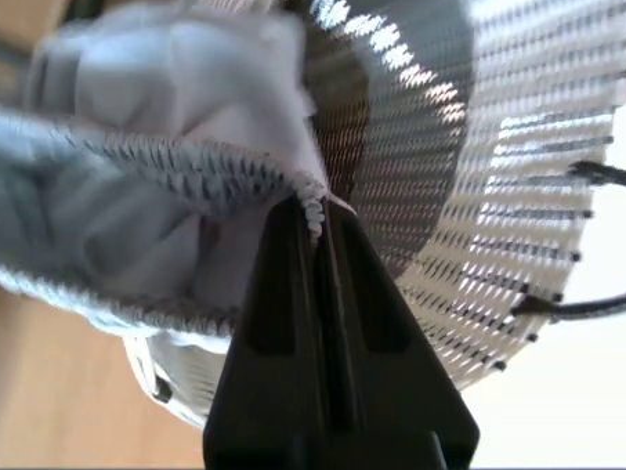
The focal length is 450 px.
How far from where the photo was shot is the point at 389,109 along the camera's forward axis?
1.982 feet

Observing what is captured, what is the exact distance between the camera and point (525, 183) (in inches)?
17.11

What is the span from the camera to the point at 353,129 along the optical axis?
0.643 metres

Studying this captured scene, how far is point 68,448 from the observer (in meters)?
0.539

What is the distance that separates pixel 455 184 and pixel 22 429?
0.577 m

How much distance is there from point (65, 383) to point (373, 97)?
0.548 m

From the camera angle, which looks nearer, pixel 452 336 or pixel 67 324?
pixel 452 336

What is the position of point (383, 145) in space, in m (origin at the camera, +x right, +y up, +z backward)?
(0.092, 0.118, -0.601)

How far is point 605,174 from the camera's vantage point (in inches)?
14.97

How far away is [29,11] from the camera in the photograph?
45.2 cm

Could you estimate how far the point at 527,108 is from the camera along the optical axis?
0.465 meters

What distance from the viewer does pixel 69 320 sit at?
52.7 cm

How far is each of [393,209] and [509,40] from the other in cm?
21.8

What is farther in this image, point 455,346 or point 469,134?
point 469,134

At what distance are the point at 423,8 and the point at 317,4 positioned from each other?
14.0 centimetres

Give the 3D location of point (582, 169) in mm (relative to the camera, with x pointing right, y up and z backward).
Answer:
(229, 56, -397)

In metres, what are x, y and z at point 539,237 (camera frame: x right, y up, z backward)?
(0.192, -0.002, -0.396)

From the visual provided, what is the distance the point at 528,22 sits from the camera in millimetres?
474

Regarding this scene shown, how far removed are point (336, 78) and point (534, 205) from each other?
34.3cm

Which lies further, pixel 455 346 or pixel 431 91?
pixel 431 91

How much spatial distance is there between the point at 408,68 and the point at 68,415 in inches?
24.19
